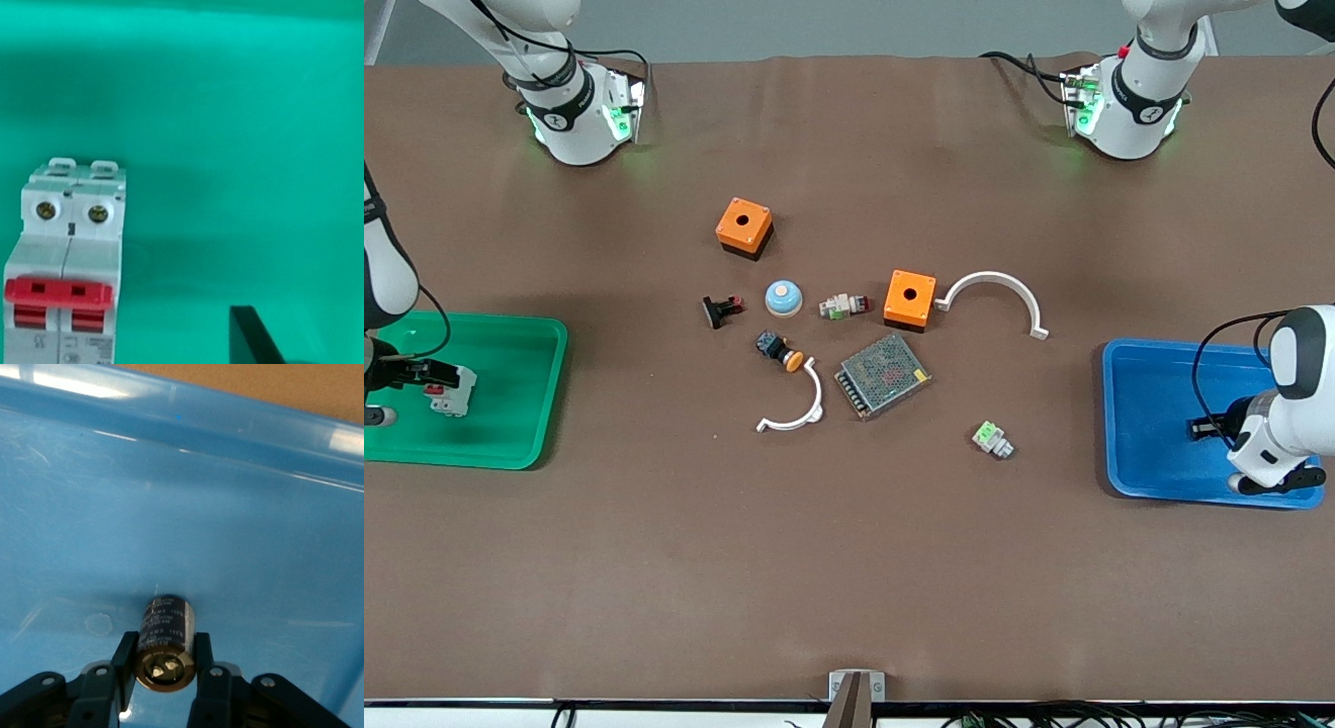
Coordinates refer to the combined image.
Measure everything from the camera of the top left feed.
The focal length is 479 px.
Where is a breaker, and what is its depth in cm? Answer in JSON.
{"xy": [66, 277], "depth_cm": 14.6}
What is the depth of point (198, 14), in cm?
18.6
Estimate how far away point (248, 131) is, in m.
0.197
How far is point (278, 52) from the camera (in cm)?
18.9
